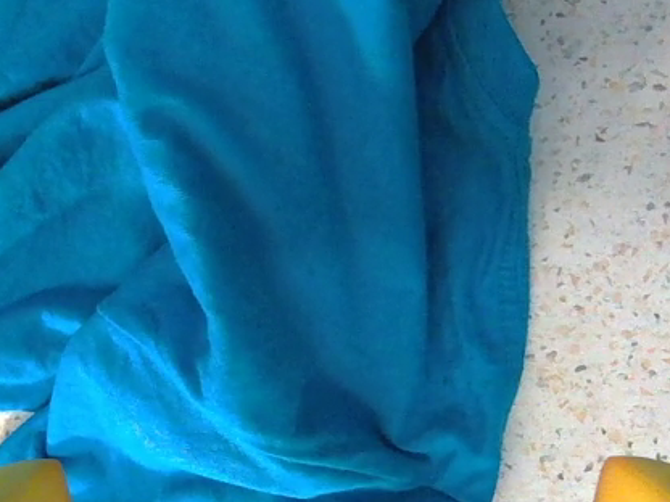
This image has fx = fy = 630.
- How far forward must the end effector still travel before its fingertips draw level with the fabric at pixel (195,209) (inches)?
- 3.5 inches
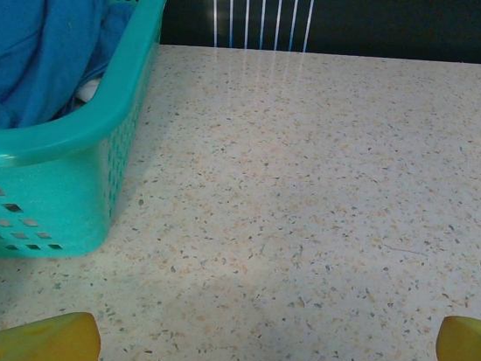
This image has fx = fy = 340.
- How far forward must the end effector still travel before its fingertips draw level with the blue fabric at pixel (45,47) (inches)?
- 6.3 inches
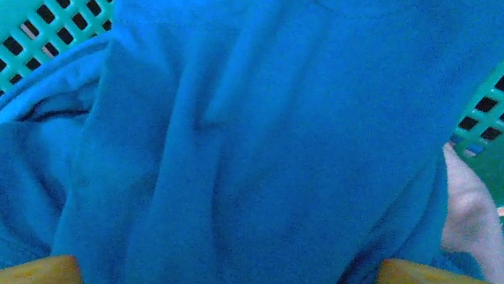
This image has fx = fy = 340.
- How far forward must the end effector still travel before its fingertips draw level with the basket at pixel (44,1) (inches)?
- 4.1 inches
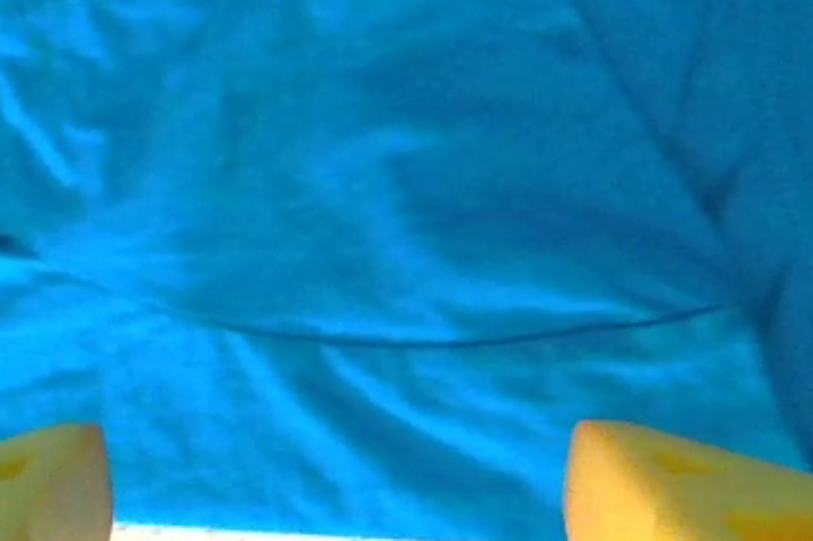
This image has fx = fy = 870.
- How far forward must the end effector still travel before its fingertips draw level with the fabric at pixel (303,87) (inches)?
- 6.3 inches
